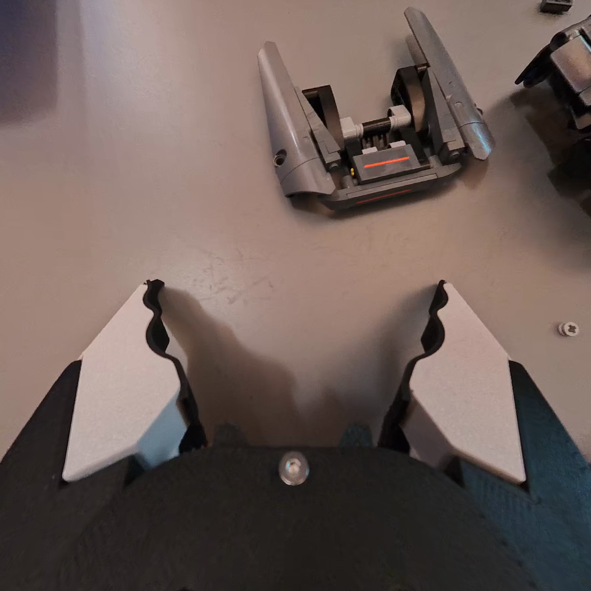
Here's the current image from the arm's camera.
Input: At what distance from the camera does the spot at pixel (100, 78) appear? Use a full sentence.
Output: Relative to the camera, the spot at pixel (100, 78) sits at a depth of 156 millimeters.
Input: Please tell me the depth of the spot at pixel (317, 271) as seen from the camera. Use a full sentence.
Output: Along the camera's viewing axis, the spot at pixel (317, 271) is 140 millimeters out.
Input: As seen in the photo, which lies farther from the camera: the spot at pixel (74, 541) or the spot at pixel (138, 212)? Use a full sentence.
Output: Of the two, the spot at pixel (74, 541) and the spot at pixel (138, 212), the farther is the spot at pixel (138, 212).
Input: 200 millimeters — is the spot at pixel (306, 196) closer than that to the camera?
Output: Yes.
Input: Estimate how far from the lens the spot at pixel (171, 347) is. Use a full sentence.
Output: The spot at pixel (171, 347) is at a depth of 135 millimeters.
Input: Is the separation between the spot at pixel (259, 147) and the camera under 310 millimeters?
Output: Yes.
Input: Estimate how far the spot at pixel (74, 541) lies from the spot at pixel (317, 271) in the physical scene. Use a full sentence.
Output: As the crow flies, the spot at pixel (317, 271) to the spot at pixel (74, 541) is 123 millimeters.
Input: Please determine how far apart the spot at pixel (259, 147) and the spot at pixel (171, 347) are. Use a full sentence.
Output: A straight line from the spot at pixel (259, 147) to the spot at pixel (171, 347) would be 127 millimeters long.
